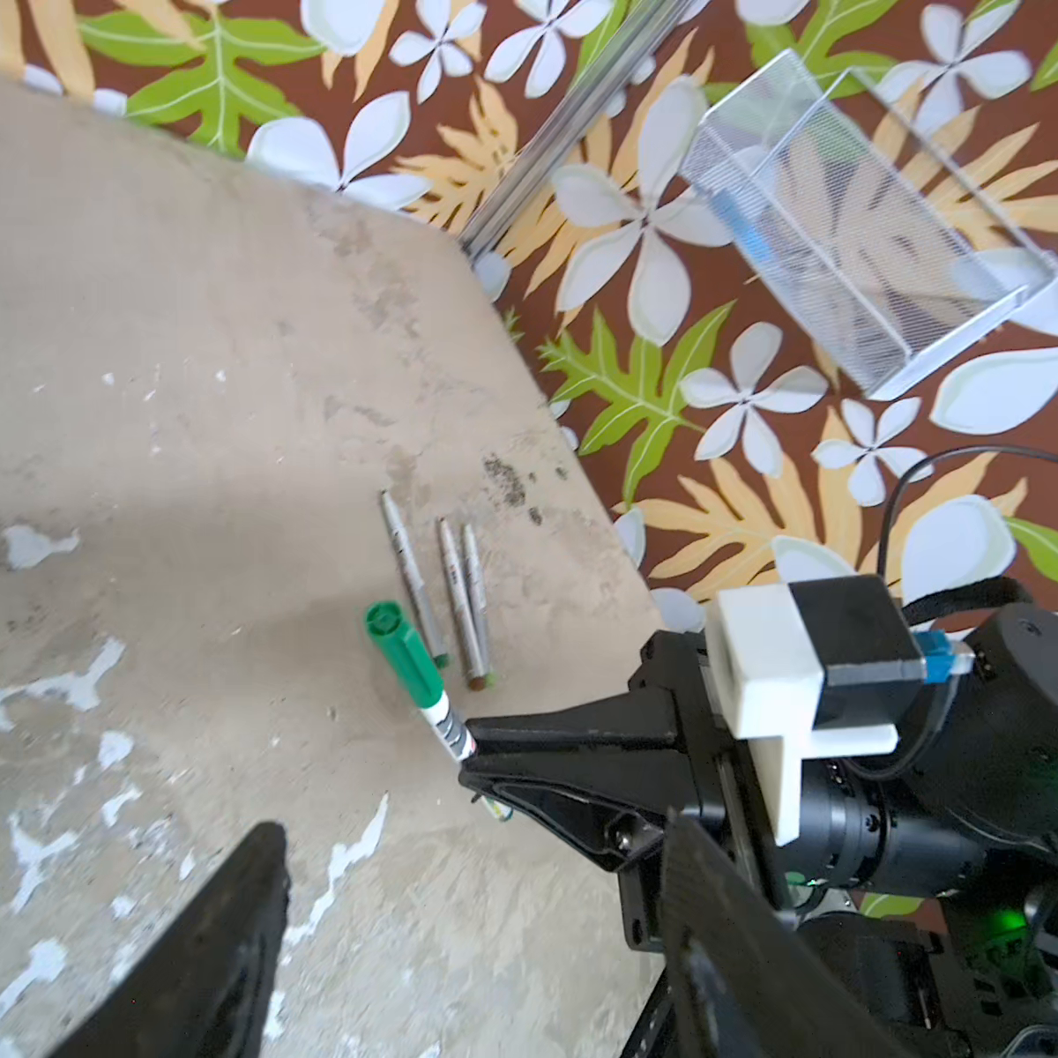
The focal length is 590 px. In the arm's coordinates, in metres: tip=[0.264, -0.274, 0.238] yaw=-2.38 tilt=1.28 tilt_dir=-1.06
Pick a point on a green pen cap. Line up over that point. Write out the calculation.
Green pen cap: pixel (394, 633)
Going straight down, the gripper lands at: (85, 1001)
Gap right in the image ≈ 0.010 m
Gap up in the image ≈ 0.066 m
Image right, in the arm's axes = (cos(yaw), sin(yaw)) = (cos(-2.38), sin(-2.38)) = (-0.724, -0.690)
Image up, in the arm's axes = (-sin(yaw), cos(yaw)) = (0.690, -0.724)
Move = gap right × image right + gap up × image up = 0.010 × (-0.724, -0.690) + 0.066 × (0.690, -0.724) = (0.038, -0.055) m
New position = tip + move = (0.264, -0.274) + (0.038, -0.055) = (0.302, -0.329) m
Distance to move = √(0.038² + (-0.055)²) = 0.067 m
Lined up already (within 0.02 m)? 0.067 ≥ 0.02, so no
